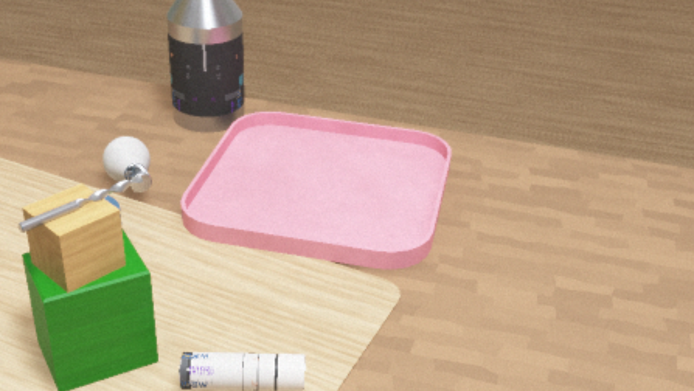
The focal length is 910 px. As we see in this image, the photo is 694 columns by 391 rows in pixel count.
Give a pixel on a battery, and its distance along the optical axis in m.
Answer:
(241, 371), 0.506 m

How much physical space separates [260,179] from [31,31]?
220.9 centimetres

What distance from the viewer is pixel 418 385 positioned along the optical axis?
53.2 centimetres

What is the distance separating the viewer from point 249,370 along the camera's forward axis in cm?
50.7

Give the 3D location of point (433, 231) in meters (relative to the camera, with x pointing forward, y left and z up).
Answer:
(0.648, -0.062, -0.026)

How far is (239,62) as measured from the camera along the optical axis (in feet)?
2.529

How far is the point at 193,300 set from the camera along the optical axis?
0.585 metres

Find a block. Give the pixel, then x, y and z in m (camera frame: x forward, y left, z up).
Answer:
(76, 239), at (0.468, 0.140, -0.023)

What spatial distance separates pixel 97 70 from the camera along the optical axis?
8.118 ft

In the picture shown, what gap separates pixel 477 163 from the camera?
0.757 metres

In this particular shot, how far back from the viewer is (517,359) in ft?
1.821

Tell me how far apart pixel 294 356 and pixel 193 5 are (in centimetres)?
34.2

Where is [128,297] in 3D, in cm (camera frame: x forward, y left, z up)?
(49.9, 12.1, -5.6)

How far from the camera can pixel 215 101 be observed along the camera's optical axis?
2.522 ft
